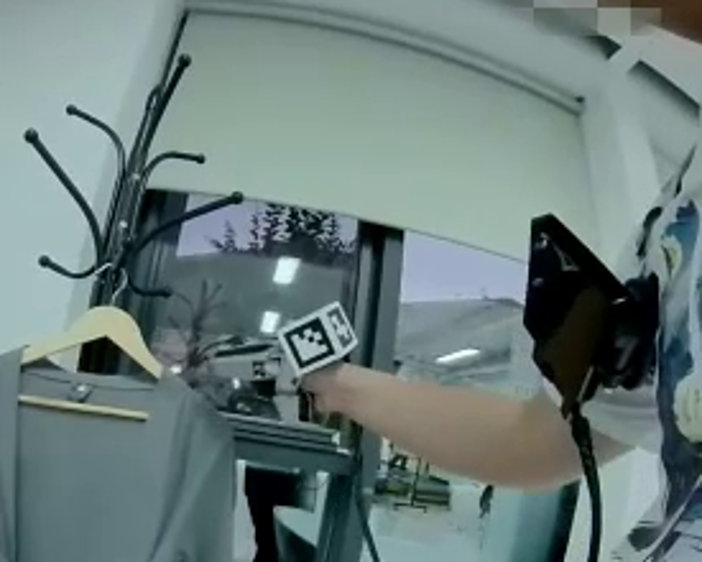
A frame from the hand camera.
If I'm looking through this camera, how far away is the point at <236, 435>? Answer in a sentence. Relative to the camera, the point at <236, 435> sits at a depth of 91.9 centimeters.
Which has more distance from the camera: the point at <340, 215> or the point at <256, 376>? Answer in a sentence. Of the point at <256, 376> and the point at <340, 215>, the one farther from the camera is the point at <340, 215>.
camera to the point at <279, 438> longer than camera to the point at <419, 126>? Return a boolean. false
